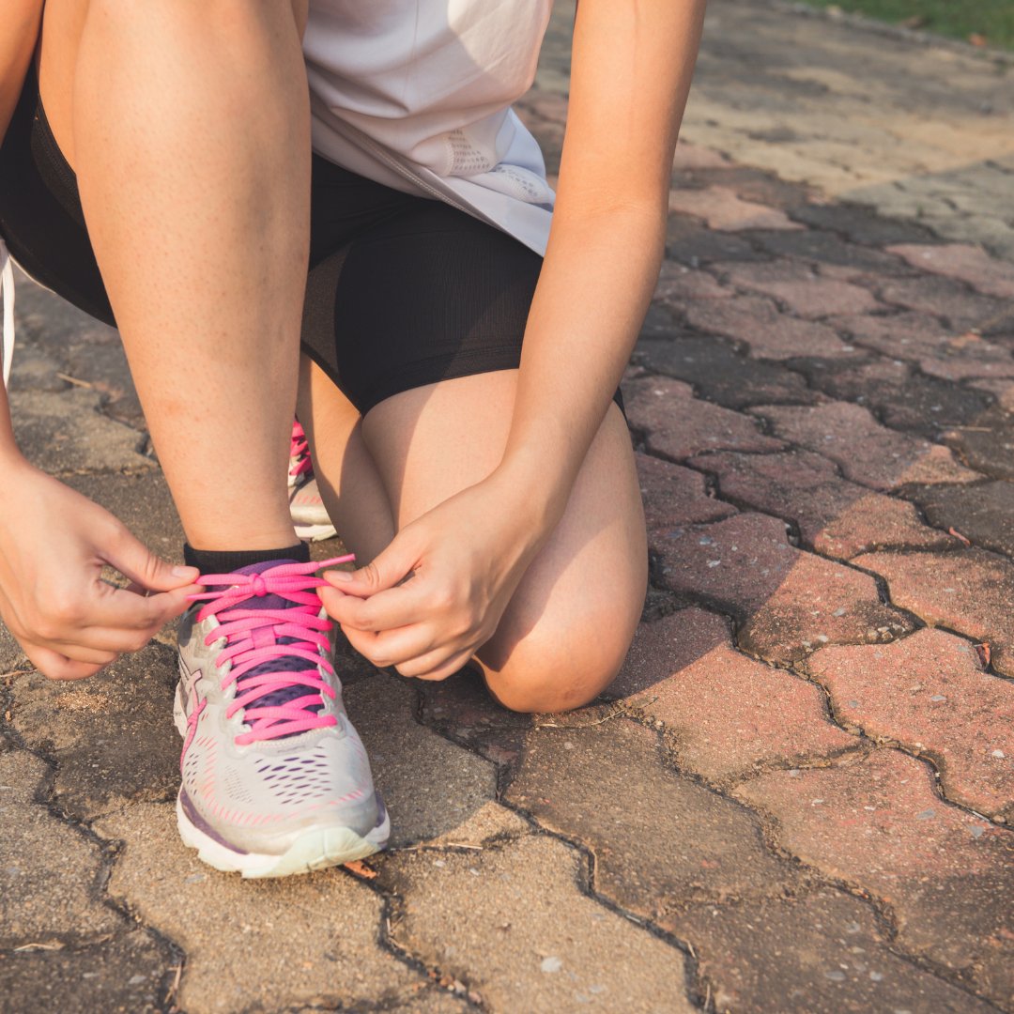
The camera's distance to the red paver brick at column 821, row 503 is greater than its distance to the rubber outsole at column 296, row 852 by 438 millimetres.
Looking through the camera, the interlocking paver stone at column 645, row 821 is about 1040 millimetres away.
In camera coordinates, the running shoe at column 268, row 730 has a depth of 992 millimetres.
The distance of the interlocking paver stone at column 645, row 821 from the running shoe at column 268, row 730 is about 197 millimetres.
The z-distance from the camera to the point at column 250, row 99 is 984 millimetres.
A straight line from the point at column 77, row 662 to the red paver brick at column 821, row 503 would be 572 millimetres long.
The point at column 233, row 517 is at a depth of 1011 millimetres.
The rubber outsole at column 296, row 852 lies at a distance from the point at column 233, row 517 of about 170 millimetres.
